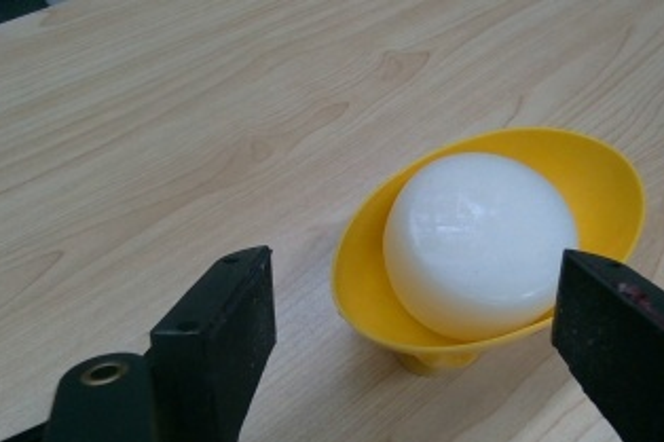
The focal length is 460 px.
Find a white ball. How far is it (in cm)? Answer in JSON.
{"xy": [481, 227], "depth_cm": 15.0}
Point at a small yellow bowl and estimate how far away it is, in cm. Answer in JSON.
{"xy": [588, 172], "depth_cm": 18.5}
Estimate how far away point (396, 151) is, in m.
0.248
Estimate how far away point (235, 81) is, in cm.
26.7
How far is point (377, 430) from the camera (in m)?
0.180
